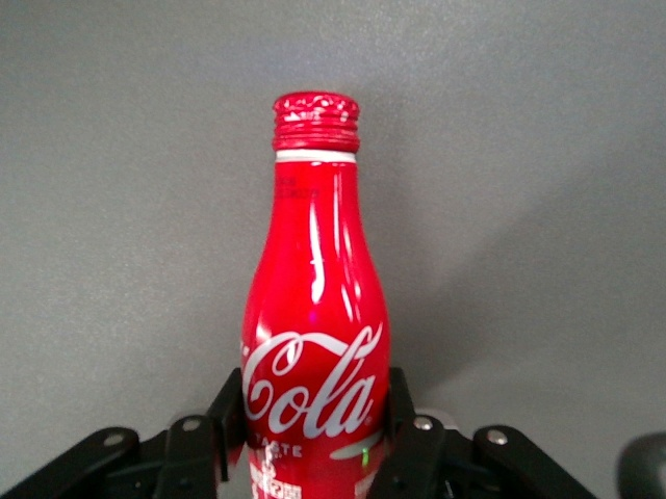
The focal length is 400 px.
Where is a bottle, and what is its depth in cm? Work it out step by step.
Location: (315, 342)
Opposite edges: (249, 295), (382, 295)
Size in pixels = 382 - 249 = 133 px
True size ≈ 4.2 cm
Distance = focal length × true size / size in pixels = 400 × 4.2 / 133 = 12.6 cm
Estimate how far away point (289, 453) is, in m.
0.122
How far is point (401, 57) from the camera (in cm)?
15.1
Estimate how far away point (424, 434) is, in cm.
10.1
